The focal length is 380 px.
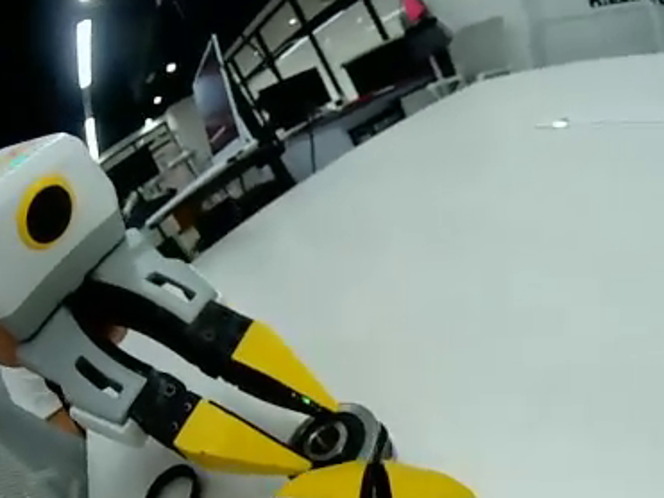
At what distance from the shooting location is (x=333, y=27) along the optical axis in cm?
338.4

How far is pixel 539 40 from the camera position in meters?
0.91

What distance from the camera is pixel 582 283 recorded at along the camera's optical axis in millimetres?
158

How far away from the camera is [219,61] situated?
653 mm

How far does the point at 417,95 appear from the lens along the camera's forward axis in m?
2.08

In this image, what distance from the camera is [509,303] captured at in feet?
0.57

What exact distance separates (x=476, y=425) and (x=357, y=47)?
3.82 m

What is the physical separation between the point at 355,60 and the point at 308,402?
3.32 meters

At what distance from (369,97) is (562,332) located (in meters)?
2.23

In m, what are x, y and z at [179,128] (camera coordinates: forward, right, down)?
(4.418, -1.976, -1.558)

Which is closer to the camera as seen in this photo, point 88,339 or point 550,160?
point 88,339

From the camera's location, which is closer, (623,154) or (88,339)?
(88,339)

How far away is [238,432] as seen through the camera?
0.12m

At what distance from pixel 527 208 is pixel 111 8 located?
3384mm

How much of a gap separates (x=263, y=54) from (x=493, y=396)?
473.0cm

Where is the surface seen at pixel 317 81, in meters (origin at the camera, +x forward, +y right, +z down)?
(2.542, -0.126, -1.208)

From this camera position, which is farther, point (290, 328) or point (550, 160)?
point (550, 160)

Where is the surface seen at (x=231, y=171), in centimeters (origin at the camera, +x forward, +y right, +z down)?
(72.6, -20.1, -15.5)

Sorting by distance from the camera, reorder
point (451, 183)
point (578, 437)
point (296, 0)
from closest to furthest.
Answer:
point (578, 437) → point (451, 183) → point (296, 0)

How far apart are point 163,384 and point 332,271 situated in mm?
199

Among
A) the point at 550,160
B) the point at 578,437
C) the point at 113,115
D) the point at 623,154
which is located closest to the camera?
the point at 578,437

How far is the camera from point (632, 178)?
0.21 metres

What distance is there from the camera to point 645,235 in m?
0.16
